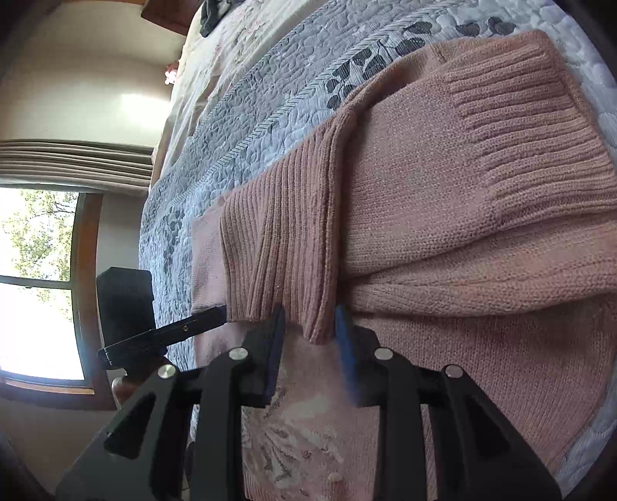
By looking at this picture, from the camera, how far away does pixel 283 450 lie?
0.181m

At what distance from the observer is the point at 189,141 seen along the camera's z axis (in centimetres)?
49.5

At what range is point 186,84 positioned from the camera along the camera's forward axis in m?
0.651

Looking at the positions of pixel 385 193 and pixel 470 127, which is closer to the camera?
pixel 470 127

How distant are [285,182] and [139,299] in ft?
0.704

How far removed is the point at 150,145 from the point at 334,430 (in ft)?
5.689

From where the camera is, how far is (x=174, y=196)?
0.500m

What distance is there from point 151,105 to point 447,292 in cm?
204.4

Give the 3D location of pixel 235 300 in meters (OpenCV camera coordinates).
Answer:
(-0.076, 0.050, 0.237)

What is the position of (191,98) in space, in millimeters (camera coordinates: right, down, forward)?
(-366, -482, 561)

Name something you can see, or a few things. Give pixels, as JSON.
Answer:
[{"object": "window", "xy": [35, 285]}]

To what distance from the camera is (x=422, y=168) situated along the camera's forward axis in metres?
0.110

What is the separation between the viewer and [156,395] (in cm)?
5.5

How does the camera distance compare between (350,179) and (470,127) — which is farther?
(350,179)

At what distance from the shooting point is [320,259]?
5.90 inches

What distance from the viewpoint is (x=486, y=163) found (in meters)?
0.077

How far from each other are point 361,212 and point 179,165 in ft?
1.813
